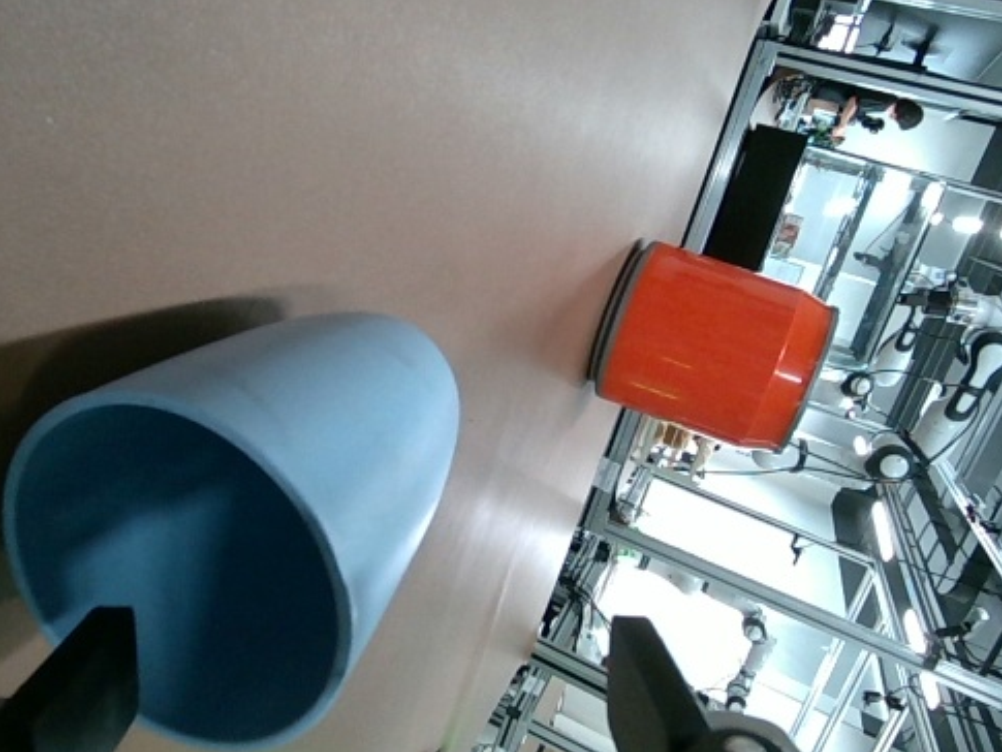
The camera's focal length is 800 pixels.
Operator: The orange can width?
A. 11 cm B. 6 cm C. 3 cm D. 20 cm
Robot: D
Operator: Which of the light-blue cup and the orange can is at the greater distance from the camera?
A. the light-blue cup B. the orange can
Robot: B
